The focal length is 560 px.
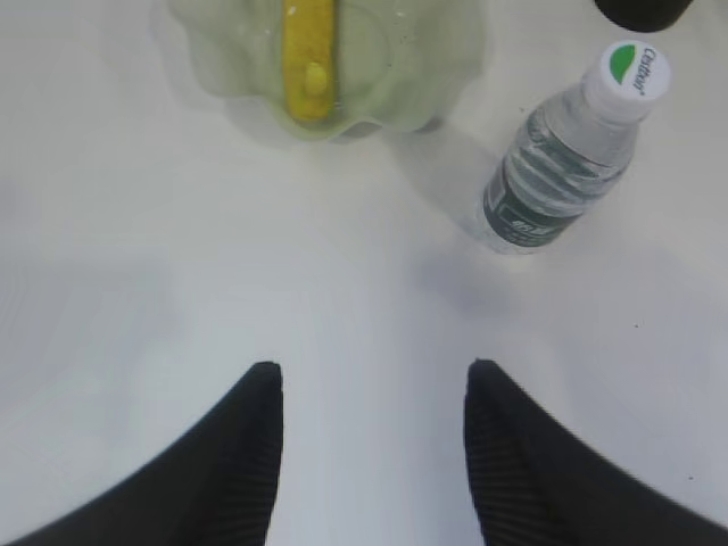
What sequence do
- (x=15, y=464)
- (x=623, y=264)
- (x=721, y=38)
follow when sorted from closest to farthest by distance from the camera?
1. (x=15, y=464)
2. (x=623, y=264)
3. (x=721, y=38)

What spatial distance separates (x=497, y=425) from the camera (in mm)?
95

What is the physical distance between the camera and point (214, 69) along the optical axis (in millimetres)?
384

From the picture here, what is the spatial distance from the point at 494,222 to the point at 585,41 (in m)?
0.202

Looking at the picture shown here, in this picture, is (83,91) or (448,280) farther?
(83,91)

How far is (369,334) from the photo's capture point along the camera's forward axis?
37.7 centimetres

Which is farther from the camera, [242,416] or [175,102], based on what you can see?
[175,102]

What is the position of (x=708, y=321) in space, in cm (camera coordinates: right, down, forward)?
(23.8, 4.7, 39.2)

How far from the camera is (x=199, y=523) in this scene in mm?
67

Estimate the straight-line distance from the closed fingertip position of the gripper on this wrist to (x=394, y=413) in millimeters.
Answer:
252

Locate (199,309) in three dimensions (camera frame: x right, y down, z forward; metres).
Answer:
(-0.111, 0.037, 0.376)

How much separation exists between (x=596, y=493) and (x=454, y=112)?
39.1 centimetres

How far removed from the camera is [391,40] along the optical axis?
1.474 ft

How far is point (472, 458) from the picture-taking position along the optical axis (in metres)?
0.112

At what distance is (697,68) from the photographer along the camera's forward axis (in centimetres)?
45.8

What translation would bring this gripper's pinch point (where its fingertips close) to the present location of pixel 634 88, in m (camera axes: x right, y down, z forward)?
(0.111, -0.101, 0.116)

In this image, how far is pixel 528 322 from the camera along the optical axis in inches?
15.15

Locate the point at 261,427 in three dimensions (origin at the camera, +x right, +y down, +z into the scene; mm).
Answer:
(-18, 30, 99)

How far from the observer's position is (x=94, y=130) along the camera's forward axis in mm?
414

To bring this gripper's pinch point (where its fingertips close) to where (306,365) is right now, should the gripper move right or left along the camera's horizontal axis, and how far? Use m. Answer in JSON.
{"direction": "left", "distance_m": 0.041}

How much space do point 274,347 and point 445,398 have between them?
117 mm

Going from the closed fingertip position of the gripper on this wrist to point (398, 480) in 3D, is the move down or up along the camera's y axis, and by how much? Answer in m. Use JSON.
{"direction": "down", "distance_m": 0.109}

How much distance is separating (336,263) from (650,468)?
0.794 ft

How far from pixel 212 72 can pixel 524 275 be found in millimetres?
257

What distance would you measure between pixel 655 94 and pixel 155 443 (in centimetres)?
33.1

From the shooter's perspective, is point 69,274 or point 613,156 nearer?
point 613,156

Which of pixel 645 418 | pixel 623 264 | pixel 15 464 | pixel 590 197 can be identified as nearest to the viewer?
pixel 590 197
